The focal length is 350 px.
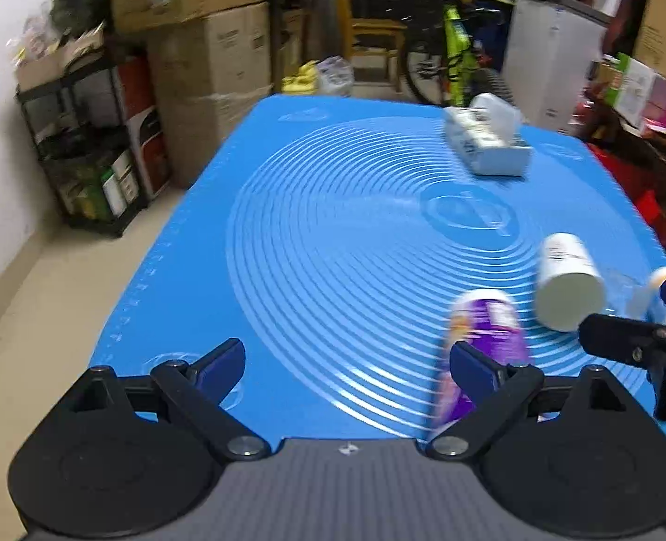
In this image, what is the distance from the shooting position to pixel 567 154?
51.2cm

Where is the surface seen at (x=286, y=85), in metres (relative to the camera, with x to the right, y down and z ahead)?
(-0.213, -0.813, 1.377)

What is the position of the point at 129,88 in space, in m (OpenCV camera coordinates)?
(-0.636, -0.552, 0.832)

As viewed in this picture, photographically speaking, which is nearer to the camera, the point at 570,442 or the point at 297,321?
the point at 570,442

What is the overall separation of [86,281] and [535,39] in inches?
80.65

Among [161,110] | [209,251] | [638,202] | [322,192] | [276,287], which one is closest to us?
[276,287]

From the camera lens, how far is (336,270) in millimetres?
312

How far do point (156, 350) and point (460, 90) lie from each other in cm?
114.6

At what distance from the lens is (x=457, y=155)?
0.469 meters

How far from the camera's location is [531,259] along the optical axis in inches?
12.79

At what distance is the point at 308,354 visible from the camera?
0.255 metres

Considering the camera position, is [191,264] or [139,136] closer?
[191,264]

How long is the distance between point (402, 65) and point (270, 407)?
6.222 feet

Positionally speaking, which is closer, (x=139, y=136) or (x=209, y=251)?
(x=209, y=251)

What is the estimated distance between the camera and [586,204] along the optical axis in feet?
1.321

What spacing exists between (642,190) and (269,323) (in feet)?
3.876

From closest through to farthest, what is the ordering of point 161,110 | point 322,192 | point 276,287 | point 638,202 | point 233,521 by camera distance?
point 233,521 → point 276,287 → point 322,192 → point 638,202 → point 161,110

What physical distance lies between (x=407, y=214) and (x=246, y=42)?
3.089ft

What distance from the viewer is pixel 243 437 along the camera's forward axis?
0.063 meters

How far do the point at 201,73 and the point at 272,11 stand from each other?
1.434 ft

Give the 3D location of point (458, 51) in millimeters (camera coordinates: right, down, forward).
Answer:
(450, -800, 1027)

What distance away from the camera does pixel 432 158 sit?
0.458 m

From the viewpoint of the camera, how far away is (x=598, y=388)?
7.2 cm
